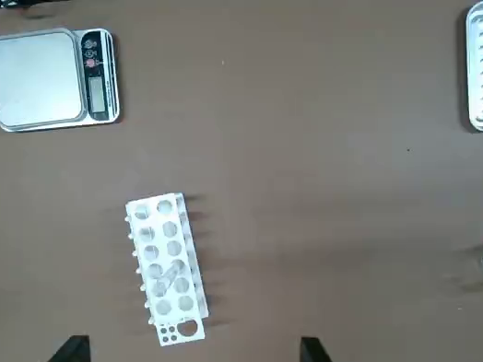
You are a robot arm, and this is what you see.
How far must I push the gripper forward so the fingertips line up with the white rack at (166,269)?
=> About 36.8 cm
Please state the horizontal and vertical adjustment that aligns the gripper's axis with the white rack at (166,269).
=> Left: 7.2 cm / down: 6.0 cm
